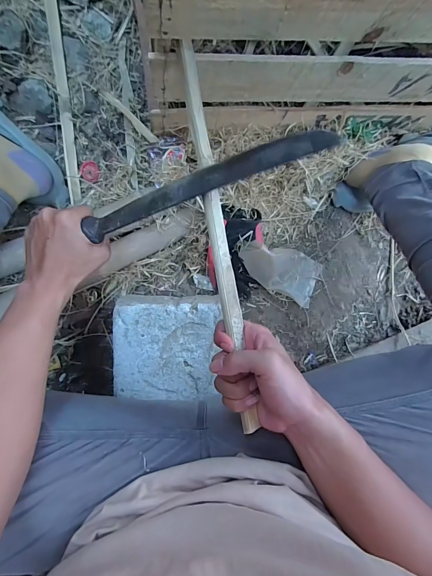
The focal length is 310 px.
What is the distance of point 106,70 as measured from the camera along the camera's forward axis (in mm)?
548

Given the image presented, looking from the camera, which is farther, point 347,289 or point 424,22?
point 347,289

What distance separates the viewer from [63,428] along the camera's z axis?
323 mm

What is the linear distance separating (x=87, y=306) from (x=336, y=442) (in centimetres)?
44.7

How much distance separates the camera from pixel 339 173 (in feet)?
1.893

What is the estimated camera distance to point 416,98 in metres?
0.488

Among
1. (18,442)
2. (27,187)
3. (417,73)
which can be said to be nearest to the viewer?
(18,442)

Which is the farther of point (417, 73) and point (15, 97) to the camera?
point (15, 97)

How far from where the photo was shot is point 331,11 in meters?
0.303

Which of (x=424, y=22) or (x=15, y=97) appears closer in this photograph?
(x=424, y=22)

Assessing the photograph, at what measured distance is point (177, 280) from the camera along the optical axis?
1.890ft

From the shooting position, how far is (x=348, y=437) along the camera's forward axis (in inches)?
11.14

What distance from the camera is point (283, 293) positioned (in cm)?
59.8

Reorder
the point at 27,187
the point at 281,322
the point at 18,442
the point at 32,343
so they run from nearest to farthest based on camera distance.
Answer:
the point at 18,442 → the point at 32,343 → the point at 27,187 → the point at 281,322

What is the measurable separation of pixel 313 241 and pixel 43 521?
570mm

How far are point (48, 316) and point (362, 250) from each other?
0.577m

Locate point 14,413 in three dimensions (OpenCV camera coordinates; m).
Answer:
(-0.178, 0.111, 0.275)

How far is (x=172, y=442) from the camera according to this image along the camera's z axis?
0.330 meters

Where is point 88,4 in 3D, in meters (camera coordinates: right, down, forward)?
(-0.218, -0.483, 0.533)

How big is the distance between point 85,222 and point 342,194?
474 millimetres

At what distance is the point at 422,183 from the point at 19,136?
0.634 m

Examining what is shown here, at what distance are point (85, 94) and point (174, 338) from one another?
17.81 inches

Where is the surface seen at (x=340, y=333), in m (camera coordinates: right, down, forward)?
(0.252, 0.092, 0.632)
